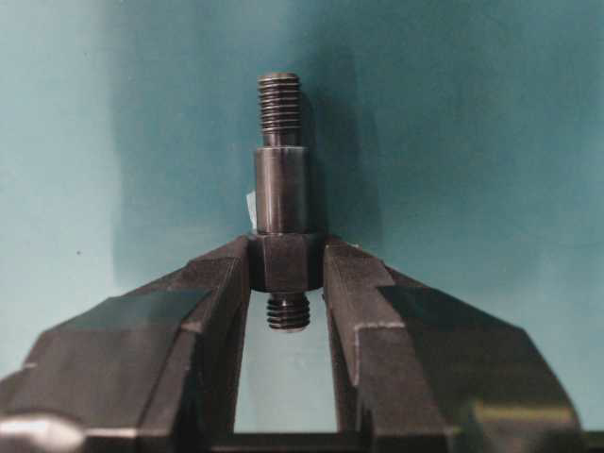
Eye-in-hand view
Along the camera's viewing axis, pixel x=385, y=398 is 0.080m out.
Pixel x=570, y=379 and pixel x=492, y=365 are 0.115m apart.
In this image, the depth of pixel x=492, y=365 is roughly 0.080m.
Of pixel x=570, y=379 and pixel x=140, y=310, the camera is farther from pixel x=570, y=379.
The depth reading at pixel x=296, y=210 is 0.150m.
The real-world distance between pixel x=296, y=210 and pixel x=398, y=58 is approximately 0.047m.
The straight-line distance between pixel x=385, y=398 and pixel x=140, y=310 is 0.042m.
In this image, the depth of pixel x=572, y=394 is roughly 0.179m.
